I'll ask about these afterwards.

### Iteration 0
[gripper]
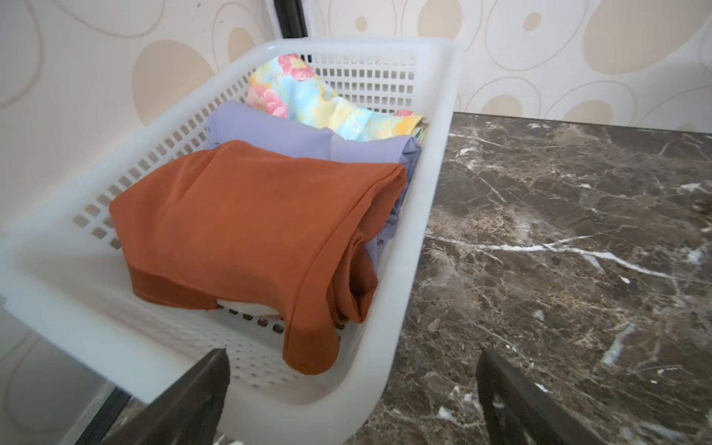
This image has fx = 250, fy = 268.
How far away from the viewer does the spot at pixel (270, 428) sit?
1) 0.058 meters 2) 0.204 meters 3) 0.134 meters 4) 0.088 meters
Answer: 4
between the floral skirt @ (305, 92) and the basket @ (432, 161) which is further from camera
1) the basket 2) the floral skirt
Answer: 2
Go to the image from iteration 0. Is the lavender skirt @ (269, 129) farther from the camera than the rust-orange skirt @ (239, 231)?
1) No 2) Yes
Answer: 2

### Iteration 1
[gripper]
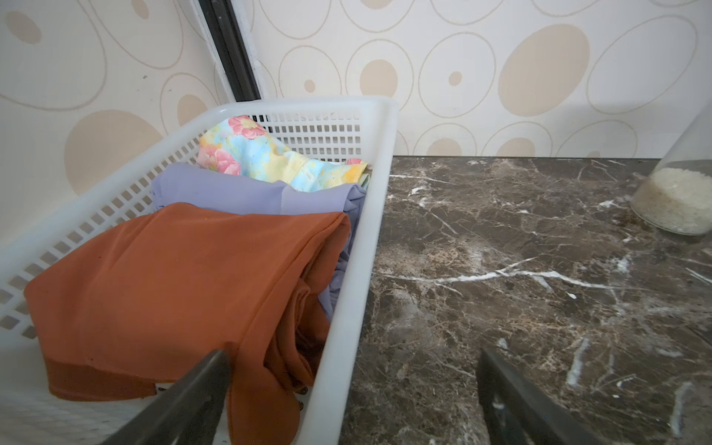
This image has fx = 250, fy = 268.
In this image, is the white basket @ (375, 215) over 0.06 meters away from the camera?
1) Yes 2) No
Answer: 1
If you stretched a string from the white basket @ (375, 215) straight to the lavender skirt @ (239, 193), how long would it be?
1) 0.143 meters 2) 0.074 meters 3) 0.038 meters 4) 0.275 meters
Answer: 1
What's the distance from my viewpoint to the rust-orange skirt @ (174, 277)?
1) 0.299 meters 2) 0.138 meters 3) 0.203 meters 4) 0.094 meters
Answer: 2
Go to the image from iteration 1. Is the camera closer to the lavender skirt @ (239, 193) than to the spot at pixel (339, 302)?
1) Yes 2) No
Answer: 2
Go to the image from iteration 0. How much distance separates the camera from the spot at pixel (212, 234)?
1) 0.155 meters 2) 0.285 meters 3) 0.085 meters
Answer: 1
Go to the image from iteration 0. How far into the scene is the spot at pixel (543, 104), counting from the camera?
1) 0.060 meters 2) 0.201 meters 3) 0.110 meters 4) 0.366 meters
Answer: 4
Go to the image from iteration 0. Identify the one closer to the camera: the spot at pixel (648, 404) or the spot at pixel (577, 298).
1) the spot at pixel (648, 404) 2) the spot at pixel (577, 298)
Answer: 1
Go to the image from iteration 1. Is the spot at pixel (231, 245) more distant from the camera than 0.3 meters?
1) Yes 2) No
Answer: 2
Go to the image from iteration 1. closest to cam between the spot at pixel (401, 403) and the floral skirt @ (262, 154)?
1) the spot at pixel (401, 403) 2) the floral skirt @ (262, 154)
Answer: 1
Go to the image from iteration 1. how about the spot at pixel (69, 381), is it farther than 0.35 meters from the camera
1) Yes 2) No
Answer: 2
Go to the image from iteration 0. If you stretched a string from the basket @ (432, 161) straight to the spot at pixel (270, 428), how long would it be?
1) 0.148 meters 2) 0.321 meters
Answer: 1
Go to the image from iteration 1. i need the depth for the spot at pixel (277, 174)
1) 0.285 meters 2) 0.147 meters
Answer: 1
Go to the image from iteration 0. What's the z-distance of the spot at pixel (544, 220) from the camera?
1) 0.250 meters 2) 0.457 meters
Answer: 1
